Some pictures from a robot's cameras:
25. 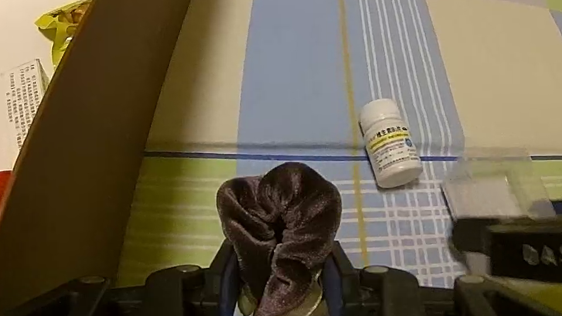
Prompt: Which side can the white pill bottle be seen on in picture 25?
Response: right

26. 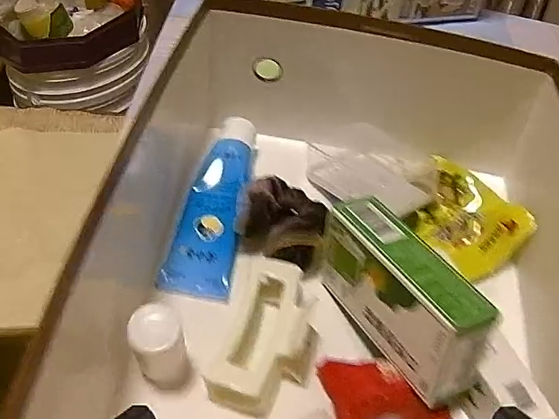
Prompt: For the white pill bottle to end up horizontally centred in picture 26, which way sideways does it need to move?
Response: right

